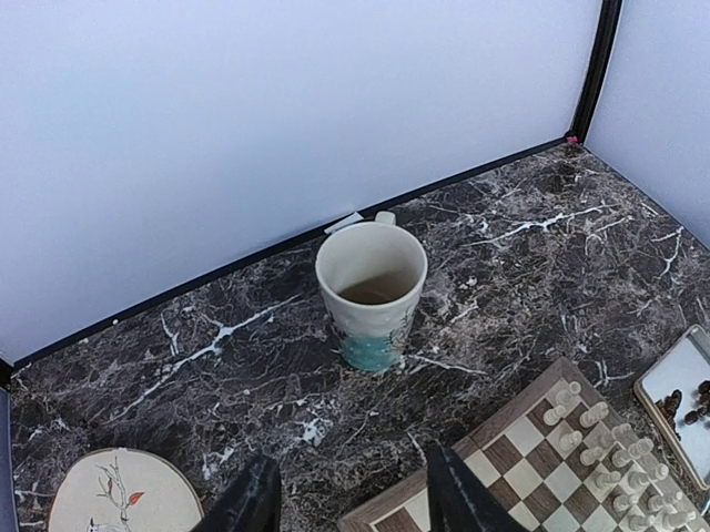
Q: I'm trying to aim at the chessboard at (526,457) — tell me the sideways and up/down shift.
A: Right 164 millimeters, then down 193 millimeters.
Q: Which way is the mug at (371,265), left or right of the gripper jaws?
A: Right.
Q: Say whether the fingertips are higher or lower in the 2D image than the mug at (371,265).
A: Lower.
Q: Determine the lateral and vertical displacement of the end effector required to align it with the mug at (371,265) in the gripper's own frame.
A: Right 21 millimeters, then down 60 millimeters.
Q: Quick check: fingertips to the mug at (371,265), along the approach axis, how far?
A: Roughly 274 millimeters.
